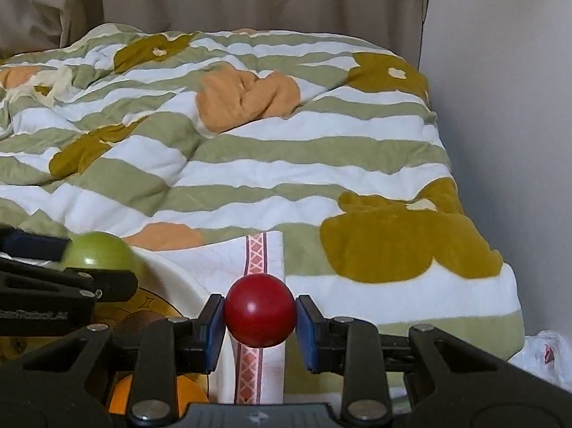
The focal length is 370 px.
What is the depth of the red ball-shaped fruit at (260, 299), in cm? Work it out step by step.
Physical size ≈ 2.8 cm
Edge pixels: (260, 273), (260, 347)
Size in the image = 347 - 273 = 74 px
Distance from the camera = focal length · physical size / size in the image = 370 · 2.8 / 74 = 14.0 cm
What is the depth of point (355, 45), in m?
0.97
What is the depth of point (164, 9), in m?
1.14
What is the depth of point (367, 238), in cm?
41.7
